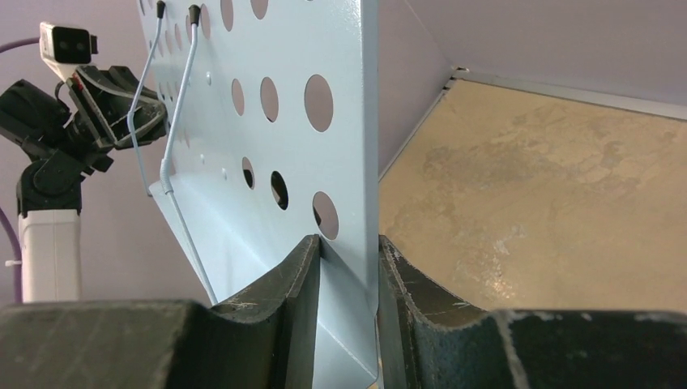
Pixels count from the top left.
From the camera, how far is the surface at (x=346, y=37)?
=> ~10.0 cm
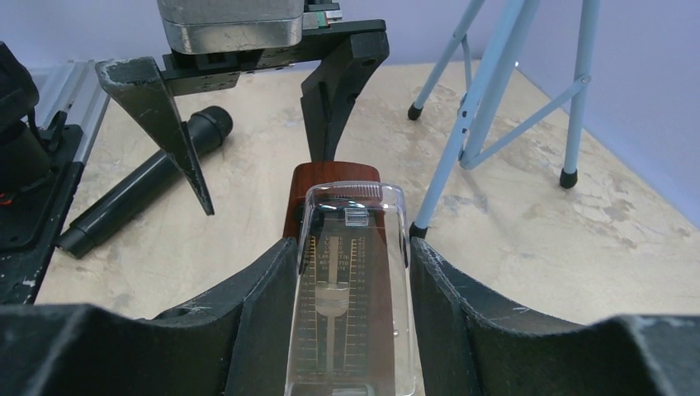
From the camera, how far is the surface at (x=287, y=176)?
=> ~44.1 cm
